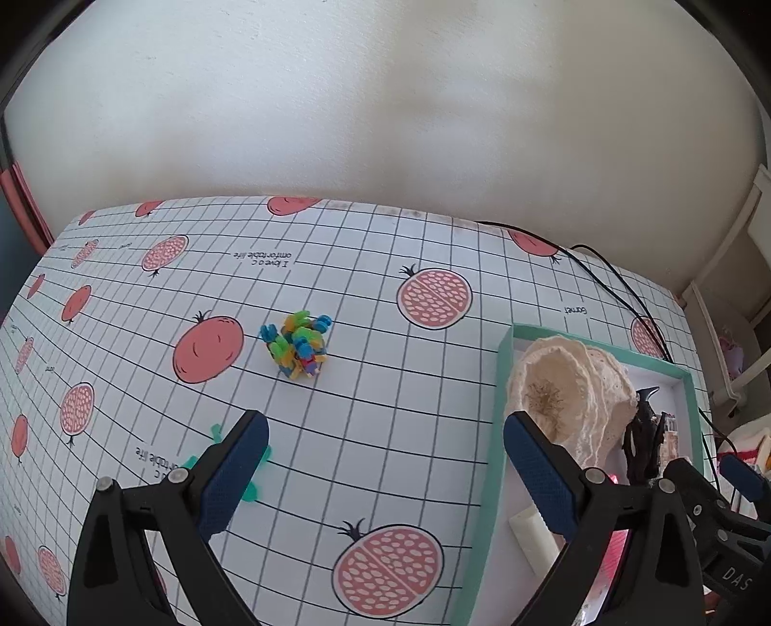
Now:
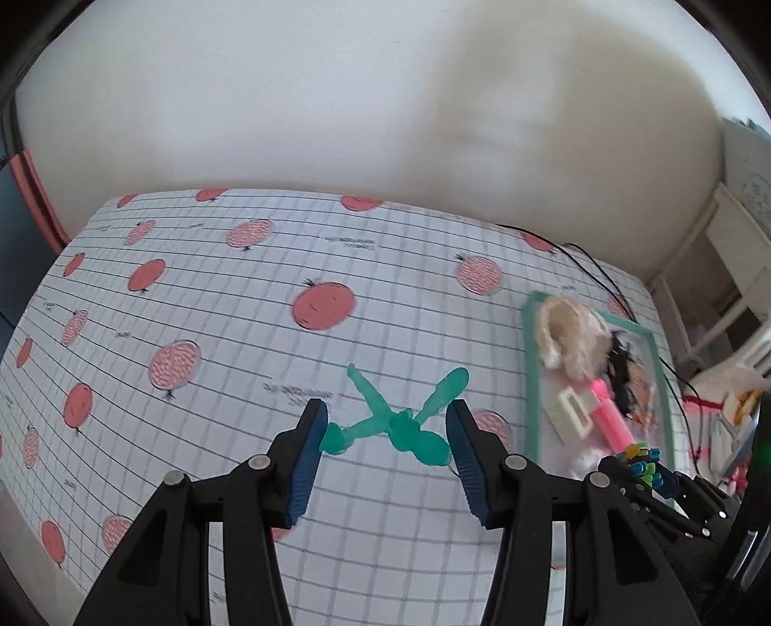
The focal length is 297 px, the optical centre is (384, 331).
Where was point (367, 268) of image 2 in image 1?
[271, 294]
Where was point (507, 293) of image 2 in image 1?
[474, 325]
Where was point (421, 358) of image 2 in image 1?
[312, 435]
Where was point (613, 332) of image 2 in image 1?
[640, 392]
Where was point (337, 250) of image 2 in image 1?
[242, 270]
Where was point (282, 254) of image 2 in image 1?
[183, 279]
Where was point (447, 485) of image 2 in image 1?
[331, 616]
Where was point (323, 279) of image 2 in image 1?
[214, 311]
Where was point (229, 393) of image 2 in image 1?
[109, 450]
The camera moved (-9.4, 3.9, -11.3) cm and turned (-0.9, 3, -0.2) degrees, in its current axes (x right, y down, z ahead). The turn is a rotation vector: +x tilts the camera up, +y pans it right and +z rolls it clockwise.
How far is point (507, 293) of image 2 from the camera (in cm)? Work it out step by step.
Same point in image 1: (474, 325)
Lens distortion: too large to triangulate
Depth by eye ≈ 35.3 cm
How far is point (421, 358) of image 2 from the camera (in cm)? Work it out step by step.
Same point in image 1: (312, 435)
Lens distortion: too large to triangulate
Depth by eye ≈ 29.5 cm
